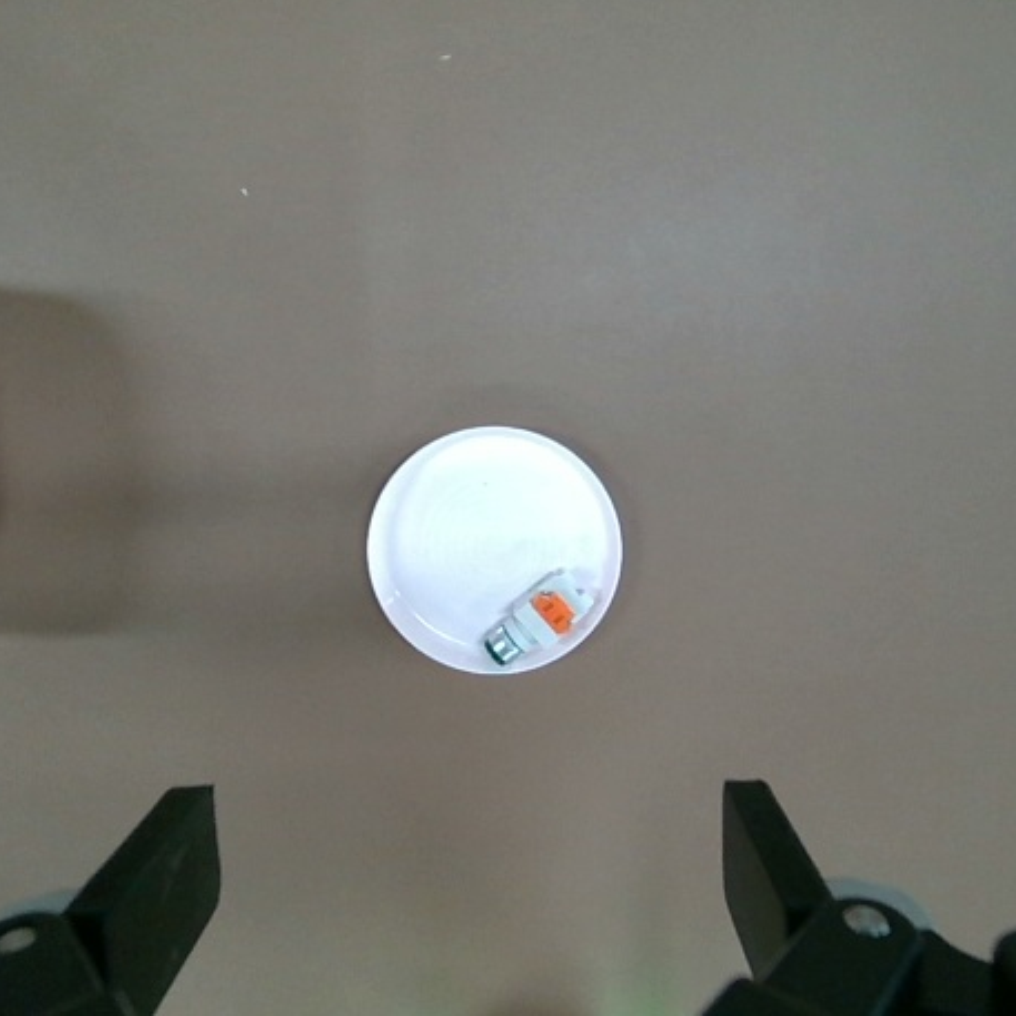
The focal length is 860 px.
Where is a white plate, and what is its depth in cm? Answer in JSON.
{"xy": [459, 516], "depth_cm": 63.0}
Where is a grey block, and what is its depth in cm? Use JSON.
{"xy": [539, 623], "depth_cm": 62.5}
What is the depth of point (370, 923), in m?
0.69
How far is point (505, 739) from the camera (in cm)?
66.6
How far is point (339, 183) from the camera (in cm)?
60.1
